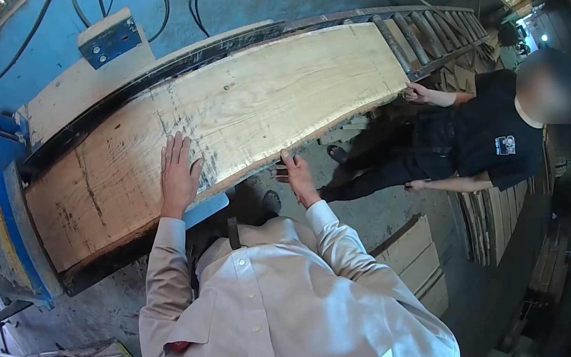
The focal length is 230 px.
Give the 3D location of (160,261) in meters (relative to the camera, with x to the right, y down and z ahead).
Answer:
(-0.254, 0.173, 0.402)

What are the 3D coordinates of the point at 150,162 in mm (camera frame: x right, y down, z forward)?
(-336, -36, 510)

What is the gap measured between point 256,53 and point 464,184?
2.935ft

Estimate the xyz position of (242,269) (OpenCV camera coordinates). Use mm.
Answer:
(-76, 163, 386)

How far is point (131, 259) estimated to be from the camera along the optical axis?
533mm

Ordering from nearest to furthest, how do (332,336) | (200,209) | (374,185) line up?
(332,336)
(200,209)
(374,185)

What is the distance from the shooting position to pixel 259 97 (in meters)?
0.602

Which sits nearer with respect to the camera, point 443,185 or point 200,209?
point 200,209

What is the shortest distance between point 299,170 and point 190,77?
38.3 centimetres

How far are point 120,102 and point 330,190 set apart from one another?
132.0 cm

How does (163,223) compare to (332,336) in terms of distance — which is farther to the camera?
(163,223)

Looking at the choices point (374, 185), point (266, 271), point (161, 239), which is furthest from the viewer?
point (374, 185)

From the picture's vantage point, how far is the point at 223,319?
26.8 cm

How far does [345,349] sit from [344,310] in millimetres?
64

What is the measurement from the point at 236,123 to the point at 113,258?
0.517m

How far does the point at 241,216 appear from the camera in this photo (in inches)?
56.10

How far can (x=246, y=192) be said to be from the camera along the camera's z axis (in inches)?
58.13

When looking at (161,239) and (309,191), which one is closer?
(161,239)

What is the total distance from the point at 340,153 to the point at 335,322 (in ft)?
4.835

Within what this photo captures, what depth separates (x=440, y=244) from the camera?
203.9cm

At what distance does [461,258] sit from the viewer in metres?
2.010

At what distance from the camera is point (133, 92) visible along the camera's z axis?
0.500 metres

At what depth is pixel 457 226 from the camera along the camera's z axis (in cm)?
198.7
